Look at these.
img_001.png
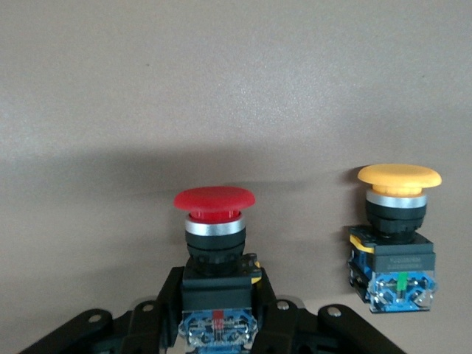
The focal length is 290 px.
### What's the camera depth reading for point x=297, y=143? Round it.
Roughly 16 centimeters from the viewpoint.

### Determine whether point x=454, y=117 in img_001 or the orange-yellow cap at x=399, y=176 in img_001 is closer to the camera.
The orange-yellow cap at x=399, y=176 in img_001.

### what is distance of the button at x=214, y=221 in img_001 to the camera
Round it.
13 centimeters, roughly.

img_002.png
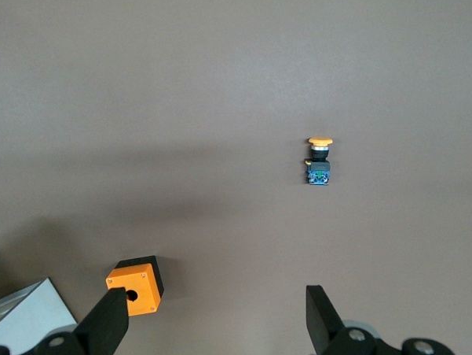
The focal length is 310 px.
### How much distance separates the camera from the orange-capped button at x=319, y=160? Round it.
The orange-capped button at x=319, y=160 sits about 50 centimeters away.

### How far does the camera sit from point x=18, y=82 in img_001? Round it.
Its depth is about 15 centimeters.

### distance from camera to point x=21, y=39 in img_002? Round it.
Looks like 48 centimeters.

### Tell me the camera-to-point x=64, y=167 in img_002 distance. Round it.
Depth: 53 centimeters.

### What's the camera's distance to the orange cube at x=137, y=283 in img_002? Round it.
Somewhere near 51 centimeters.

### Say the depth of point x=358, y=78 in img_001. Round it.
About 16 centimeters from the camera.

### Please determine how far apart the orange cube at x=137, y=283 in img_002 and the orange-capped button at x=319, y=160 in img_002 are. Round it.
Around 37 centimeters.

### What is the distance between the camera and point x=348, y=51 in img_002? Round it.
The depth is 49 centimeters.

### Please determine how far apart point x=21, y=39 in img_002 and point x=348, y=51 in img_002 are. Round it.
53 centimeters

